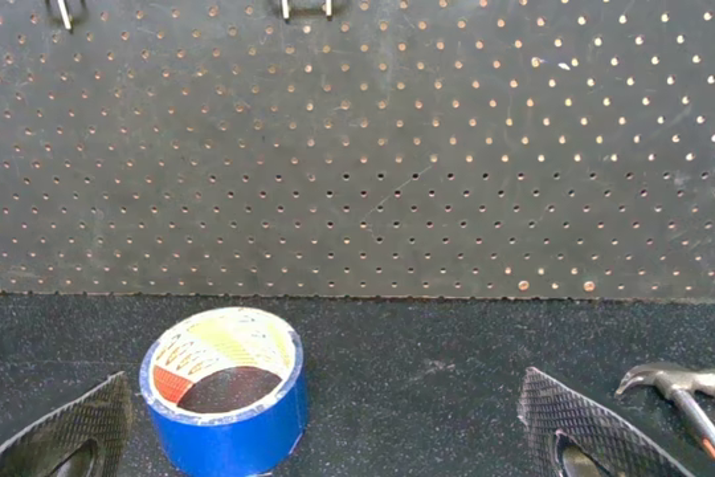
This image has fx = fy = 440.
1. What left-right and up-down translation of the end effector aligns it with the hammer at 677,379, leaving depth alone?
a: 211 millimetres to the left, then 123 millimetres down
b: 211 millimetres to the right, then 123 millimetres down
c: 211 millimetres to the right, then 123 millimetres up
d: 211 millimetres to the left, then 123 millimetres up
b: 211 millimetres to the right, then 123 millimetres down
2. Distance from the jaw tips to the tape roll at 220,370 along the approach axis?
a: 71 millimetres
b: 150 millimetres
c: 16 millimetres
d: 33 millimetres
b: 150 millimetres
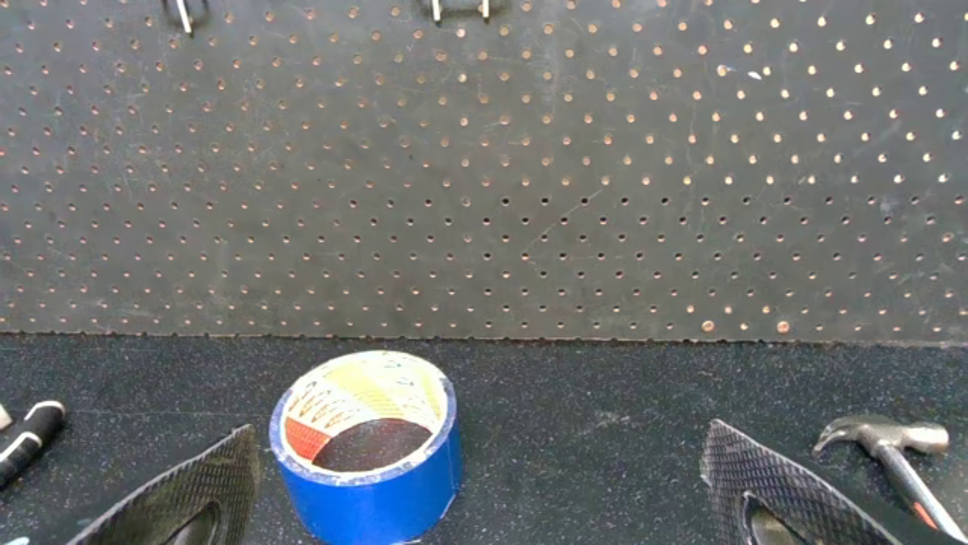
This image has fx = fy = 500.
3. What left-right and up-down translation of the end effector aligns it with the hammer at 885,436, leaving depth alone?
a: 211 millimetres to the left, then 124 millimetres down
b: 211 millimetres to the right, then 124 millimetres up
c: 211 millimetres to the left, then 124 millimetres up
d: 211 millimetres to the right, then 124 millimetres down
d: 211 millimetres to the right, then 124 millimetres down
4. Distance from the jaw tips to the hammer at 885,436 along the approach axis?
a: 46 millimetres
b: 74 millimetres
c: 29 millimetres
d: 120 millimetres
d: 120 millimetres
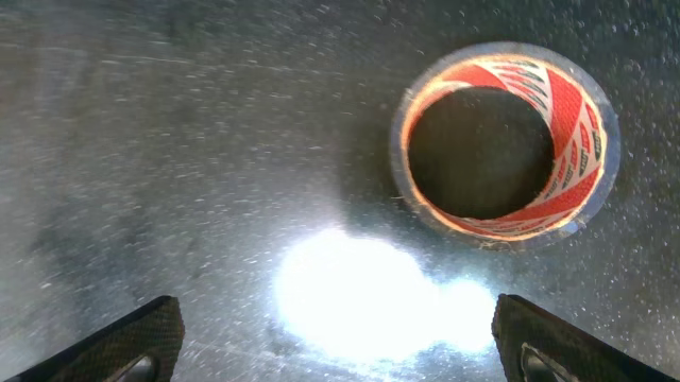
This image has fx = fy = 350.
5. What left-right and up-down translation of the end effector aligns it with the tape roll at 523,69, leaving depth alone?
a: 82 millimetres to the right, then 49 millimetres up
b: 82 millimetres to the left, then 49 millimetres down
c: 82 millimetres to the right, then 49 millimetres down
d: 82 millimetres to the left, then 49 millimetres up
a: 82 millimetres to the right, then 49 millimetres up
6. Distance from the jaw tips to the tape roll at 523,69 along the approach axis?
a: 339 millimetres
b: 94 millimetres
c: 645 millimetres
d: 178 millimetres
b: 94 millimetres
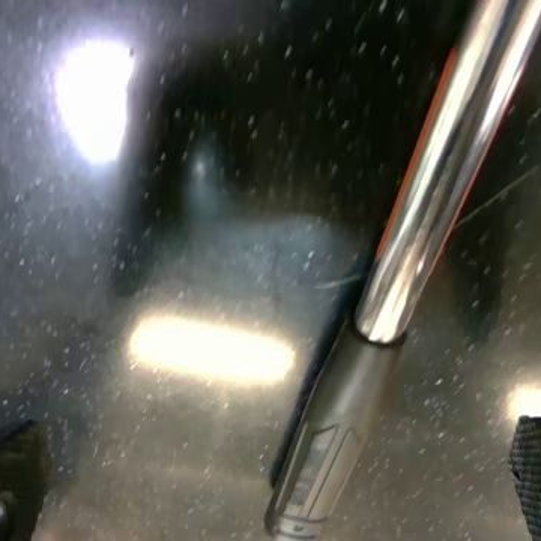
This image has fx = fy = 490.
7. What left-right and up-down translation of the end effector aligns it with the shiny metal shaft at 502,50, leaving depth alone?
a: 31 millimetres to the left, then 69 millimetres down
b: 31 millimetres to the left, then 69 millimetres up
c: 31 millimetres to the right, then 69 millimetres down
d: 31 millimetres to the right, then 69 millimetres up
d: 31 millimetres to the right, then 69 millimetres up
